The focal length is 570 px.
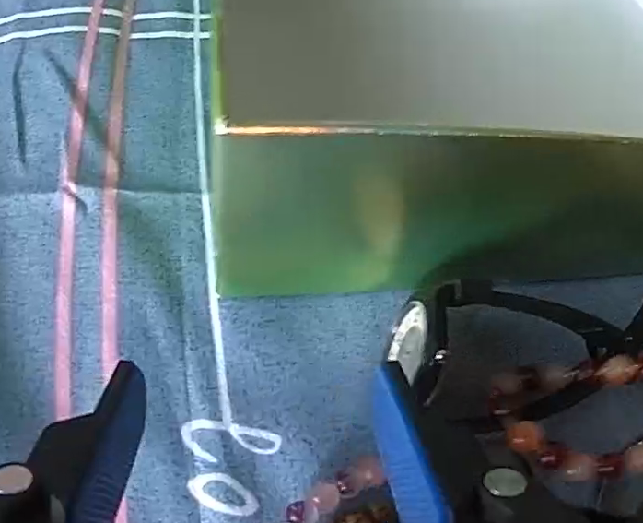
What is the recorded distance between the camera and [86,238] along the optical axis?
0.166m

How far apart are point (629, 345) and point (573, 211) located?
6.5cm

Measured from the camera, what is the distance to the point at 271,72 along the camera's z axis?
211 mm

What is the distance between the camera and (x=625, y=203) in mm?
142

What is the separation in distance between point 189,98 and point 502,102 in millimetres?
129

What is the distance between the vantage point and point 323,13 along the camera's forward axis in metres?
0.235

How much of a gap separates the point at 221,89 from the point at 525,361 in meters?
0.125

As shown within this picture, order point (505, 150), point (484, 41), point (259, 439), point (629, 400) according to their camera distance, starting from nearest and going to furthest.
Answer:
point (505, 150) → point (259, 439) → point (629, 400) → point (484, 41)

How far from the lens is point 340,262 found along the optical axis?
0.497 ft

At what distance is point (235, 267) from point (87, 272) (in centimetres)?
5.0

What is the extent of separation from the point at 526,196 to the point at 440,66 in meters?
0.117

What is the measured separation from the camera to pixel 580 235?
15.6 cm

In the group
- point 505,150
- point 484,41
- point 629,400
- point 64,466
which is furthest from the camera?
point 484,41

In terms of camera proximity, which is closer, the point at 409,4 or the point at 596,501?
the point at 596,501

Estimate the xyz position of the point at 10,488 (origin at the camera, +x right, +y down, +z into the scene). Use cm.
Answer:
(-4.5, 3.5, 7.1)

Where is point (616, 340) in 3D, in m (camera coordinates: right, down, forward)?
(0.102, 0.028, 0.174)

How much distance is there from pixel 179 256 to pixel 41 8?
5.79 inches

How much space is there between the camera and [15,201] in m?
0.169

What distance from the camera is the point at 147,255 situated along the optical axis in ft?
0.550

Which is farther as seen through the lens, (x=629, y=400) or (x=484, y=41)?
(x=484, y=41)

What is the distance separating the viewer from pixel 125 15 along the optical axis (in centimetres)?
22.1

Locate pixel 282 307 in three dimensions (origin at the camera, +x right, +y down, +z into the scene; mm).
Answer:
(-11, 14, 167)
